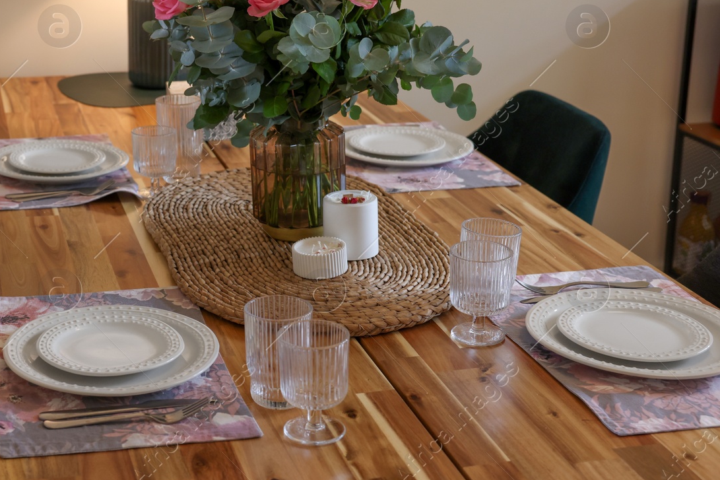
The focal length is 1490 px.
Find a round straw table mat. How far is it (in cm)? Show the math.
Position in the image: (264, 262)
Edges: (146, 224), (448, 292)
Size in pixels = √((448 − 146)² + (292 − 224)²) = 310 px
Actual size ≈ 43.9 cm
Distance = focal length × actual size ÷ size in pixels = 1490 × 43.9 ÷ 310 = 211.0 cm
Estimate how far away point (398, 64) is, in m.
1.987
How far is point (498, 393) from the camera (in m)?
1.771
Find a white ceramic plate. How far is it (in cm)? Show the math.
Position in the image: (112, 385)
Edges: (4, 356), (218, 352)
Size in pixels = √((218 − 4)² + (356 − 352)²) = 214 px
Actual size ≈ 25.8 cm
Distance = focal length × actual size ÷ size in pixels = 1490 × 25.8 ÷ 214 = 179.6 cm
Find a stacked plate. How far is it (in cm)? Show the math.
Position in the image: (112, 350)
Edges: (2, 352), (218, 347)
Size in pixels = √((218 − 2)² + (352 − 347)²) = 216 px
Actual size ≈ 26.6 cm
Distance = focal length × actual size ÷ size in pixels = 1490 × 26.6 ÷ 216 = 183.5 cm
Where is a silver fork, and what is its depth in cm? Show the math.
Position in the image: (142, 415)
Edges: (44, 426), (216, 403)
Size in pixels = √((216 − 44)² + (426 − 403)²) = 174 px
Actual size ≈ 19.9 cm
Distance = focal length × actual size ÷ size in pixels = 1490 × 19.9 ÷ 174 = 170.4 cm
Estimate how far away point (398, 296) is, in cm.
199.2
